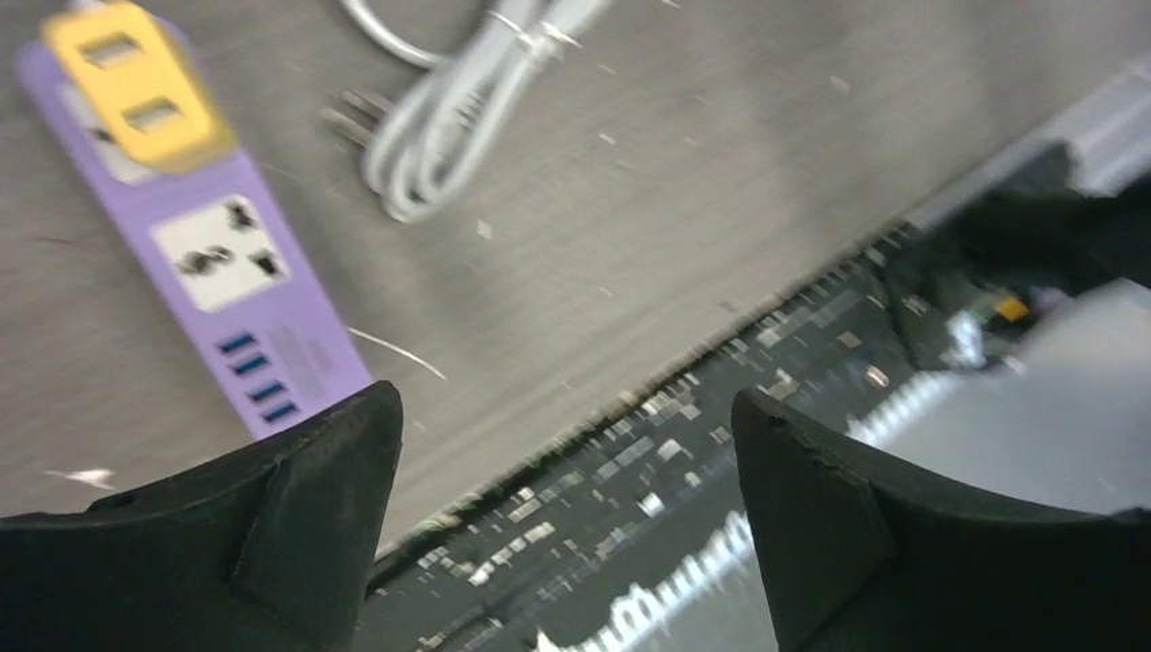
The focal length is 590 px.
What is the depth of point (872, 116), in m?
0.364
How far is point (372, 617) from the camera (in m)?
0.286
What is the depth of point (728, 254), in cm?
33.7
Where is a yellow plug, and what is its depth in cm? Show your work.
Location: (129, 68)
Edges: (96, 115), (184, 53)
Apparent span = sqrt((184 - 96)**2 + (115 - 53)**2) = 108 px
Actual span ~ 2.9 cm
Distance = focal length * actual span / apparent span = 590 * 2.9 / 108 = 15.8 cm
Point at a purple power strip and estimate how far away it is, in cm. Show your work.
Location: (201, 224)
Edges: (136, 255), (259, 175)
Apparent span = sqrt((259 - 136)**2 + (255 - 175)**2) = 147 px
Actual span ~ 5.0 cm
Distance = focal length * actual span / apparent span = 590 * 5.0 / 147 = 20.1 cm
